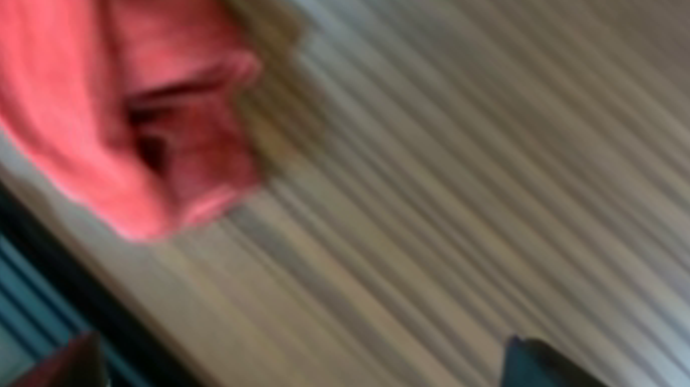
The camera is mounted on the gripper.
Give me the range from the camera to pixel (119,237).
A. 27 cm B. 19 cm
A.
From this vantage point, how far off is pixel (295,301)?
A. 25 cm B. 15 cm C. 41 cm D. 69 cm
A.
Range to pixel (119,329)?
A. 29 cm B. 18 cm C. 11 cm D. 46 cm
A.
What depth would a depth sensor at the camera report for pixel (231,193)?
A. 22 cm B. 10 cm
A.
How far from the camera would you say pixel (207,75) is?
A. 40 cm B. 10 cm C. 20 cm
C.
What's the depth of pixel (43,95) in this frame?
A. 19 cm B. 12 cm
A.
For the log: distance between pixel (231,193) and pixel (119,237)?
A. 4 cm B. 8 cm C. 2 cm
B.
